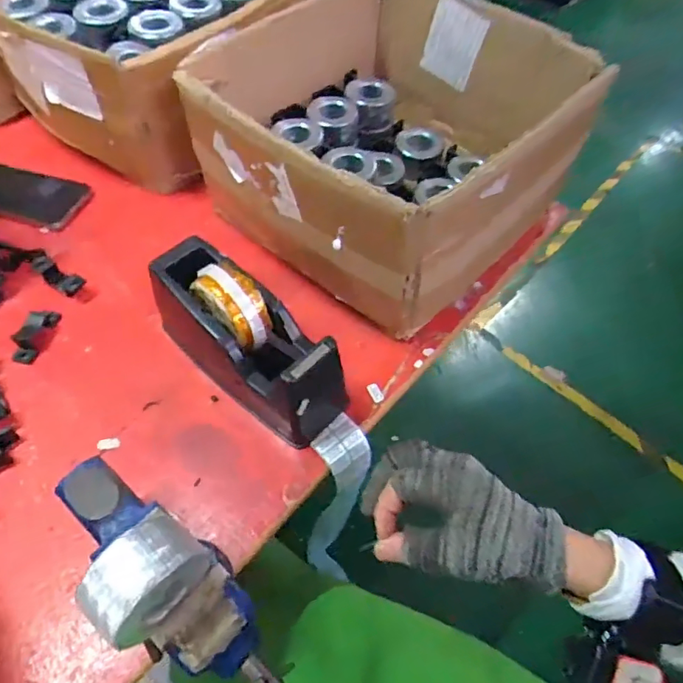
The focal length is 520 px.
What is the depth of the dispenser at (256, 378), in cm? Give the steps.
Edges: (153, 260), (339, 415)
True size: about 21.9 cm
Apparent size = sqrt((339 - 153)^2 + (415 - 260)^2) = 242 px
Distance = focal length * true size / apparent size = 520 * 21.9 / 242 = 47.1 cm
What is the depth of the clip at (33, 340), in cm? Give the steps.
Edges: (48, 311), (15, 361)
True size: about 6.1 cm
Apparent size = sqrt((48 - 15)^2 + (361 - 311)^2) = 60 px
Distance = focal length * true size / apparent size = 520 * 6.1 / 60 = 52.9 cm
